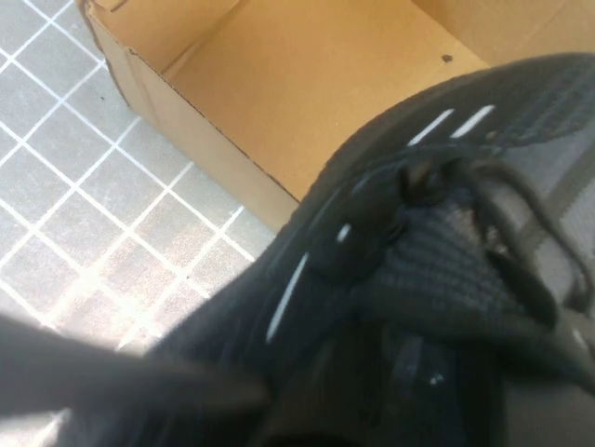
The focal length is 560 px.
pixel (289,98) camera range (mm)	399
pixel (218,141) → pixel (289,98) length (mm)	128
lens-to-pixel (218,141) distance (mm)	286
camera-to-pixel (181,225) distance (mm)	388
estimated depth of pixel (113,333) (mm)	371
